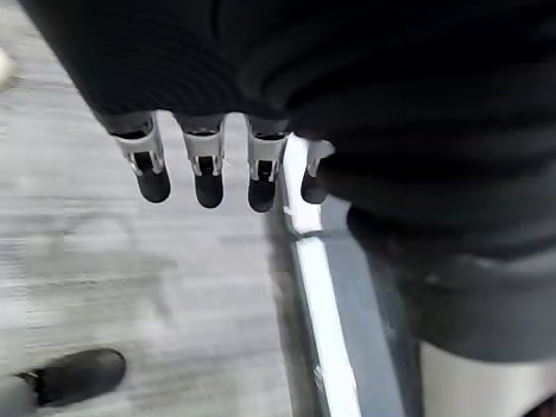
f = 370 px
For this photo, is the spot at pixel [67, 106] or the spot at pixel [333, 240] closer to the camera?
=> the spot at pixel [333, 240]
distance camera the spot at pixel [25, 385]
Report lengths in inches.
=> about 17.2 inches
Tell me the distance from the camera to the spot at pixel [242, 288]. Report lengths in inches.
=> about 24.7 inches
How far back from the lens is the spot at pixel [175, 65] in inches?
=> about 2.9 inches
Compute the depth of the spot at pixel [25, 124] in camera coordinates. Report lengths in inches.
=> about 23.8 inches
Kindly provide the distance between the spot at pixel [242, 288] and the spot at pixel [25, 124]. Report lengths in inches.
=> about 17.6 inches
